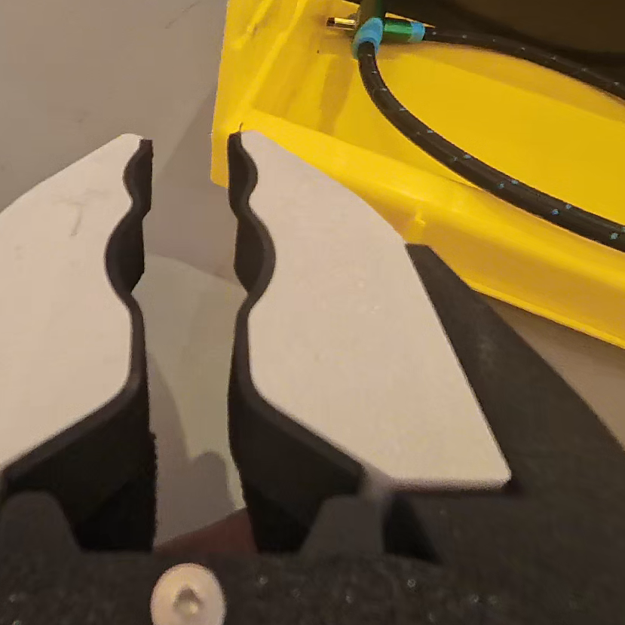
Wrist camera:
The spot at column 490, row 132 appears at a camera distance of 26.3 cm.
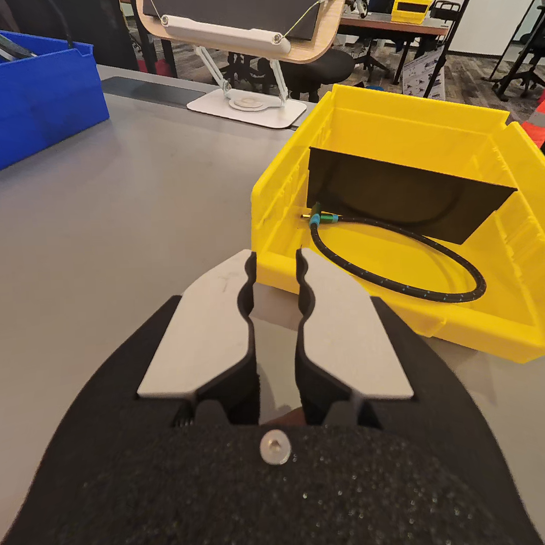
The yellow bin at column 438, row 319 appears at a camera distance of 17.0 cm.
